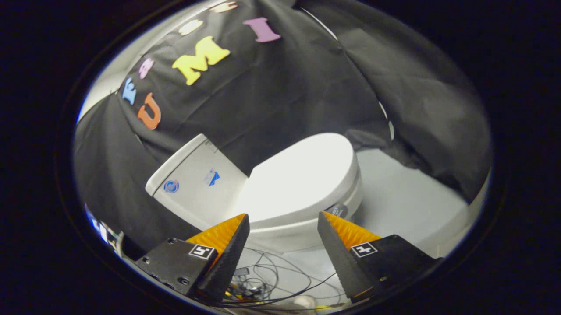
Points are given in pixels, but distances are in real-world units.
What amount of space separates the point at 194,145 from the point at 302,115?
736 millimetres

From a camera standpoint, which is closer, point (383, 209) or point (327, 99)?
point (383, 209)

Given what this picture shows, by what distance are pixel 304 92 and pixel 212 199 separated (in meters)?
0.90

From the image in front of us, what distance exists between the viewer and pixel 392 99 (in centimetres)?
49.7

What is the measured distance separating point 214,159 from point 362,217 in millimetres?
786

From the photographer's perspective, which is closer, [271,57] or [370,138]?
[271,57]

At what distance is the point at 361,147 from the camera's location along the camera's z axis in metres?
0.99

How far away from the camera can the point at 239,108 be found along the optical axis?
2.968 ft

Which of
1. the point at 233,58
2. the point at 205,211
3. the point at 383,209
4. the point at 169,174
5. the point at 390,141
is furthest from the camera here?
the point at 390,141

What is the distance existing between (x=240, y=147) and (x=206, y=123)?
371 mm

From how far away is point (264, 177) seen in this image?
519mm

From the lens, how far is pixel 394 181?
61.5 cm

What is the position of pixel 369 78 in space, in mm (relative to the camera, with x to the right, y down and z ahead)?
(475, -522, 544)

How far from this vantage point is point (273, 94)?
856 mm

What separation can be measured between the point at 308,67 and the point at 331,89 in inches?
9.33

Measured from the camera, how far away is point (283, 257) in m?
0.58

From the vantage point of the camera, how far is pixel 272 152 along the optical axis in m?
1.15

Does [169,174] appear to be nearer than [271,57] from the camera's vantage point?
Yes

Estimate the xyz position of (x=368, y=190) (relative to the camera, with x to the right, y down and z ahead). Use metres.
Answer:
(0.480, 0.205, 0.687)

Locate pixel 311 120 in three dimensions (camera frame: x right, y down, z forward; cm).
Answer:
(19.5, -32.0, 98.0)

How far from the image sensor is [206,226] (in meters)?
0.42

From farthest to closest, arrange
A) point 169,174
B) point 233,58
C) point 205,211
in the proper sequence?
point 233,58
point 205,211
point 169,174

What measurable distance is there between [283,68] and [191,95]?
70.9 cm
